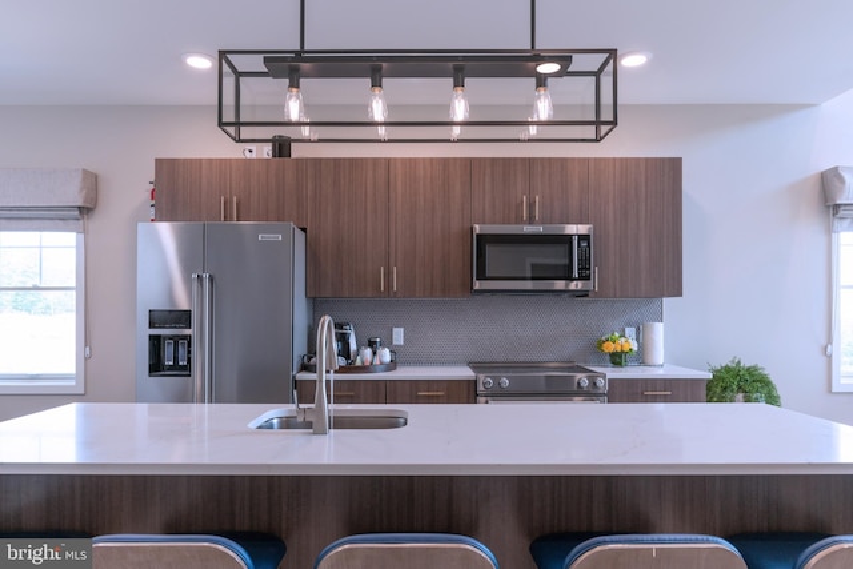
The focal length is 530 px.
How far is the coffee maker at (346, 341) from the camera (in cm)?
354.9
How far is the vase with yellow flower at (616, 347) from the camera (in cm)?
356.8
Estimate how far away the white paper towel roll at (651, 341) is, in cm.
359.0
